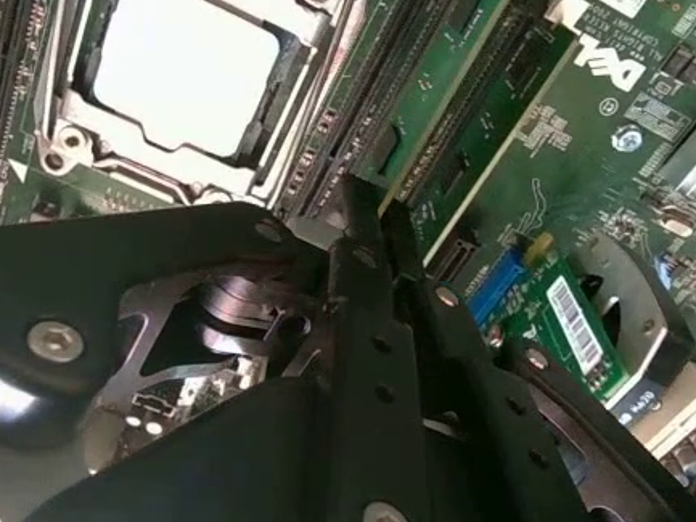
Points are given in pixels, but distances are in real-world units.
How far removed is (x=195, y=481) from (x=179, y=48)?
130 millimetres

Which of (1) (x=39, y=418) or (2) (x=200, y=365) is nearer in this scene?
(1) (x=39, y=418)

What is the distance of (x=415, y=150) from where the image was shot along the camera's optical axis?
163mm

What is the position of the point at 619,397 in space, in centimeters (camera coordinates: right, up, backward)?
(6.1, -3.1, -14.5)

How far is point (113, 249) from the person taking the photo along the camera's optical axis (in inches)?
3.57

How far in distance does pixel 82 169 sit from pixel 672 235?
0.185 m

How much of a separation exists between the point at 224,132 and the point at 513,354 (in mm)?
102

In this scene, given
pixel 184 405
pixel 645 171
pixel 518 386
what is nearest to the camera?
pixel 518 386

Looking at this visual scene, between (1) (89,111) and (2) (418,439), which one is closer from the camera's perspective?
(2) (418,439)

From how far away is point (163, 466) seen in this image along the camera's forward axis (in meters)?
0.069

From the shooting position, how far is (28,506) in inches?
2.60

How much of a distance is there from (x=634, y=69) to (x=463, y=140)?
50 mm

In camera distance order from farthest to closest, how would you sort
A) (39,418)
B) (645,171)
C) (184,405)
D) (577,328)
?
1. (184,405)
2. (645,171)
3. (577,328)
4. (39,418)

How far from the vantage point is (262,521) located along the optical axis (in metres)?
0.068

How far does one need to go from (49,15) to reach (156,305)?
0.383 ft

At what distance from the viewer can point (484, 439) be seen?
0.090 m

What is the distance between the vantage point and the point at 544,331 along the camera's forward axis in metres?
0.174

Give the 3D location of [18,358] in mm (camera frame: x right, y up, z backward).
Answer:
(-36, -11, -68)

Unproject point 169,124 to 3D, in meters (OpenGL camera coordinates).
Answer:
(-0.051, 0.039, -0.178)

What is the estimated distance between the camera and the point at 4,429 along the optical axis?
0.225ft

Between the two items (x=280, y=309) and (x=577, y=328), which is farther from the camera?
(x=577, y=328)

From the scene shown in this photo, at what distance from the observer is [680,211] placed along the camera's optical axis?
193mm

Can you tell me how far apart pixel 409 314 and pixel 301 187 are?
78 mm
